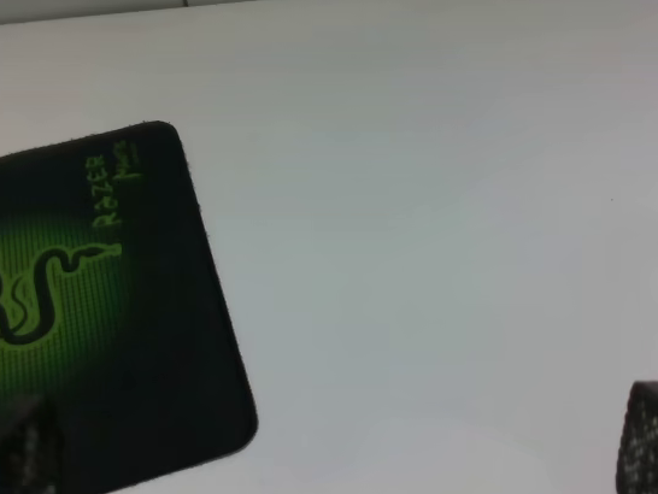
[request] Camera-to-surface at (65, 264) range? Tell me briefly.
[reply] Approximately 444 millimeters.
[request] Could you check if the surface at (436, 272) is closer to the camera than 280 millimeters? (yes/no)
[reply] No.
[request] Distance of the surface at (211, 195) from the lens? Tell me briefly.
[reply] 480 millimeters.
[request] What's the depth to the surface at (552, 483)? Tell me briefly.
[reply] It's about 345 millimeters away.
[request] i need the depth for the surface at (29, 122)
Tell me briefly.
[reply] It's roughly 538 millimeters from the lens.
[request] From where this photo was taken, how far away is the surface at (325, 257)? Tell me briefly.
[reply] It's about 442 millimeters away.
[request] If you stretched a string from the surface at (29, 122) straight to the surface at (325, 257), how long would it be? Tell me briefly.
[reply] About 259 millimeters apart.
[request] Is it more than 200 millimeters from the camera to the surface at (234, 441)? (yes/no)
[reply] Yes.
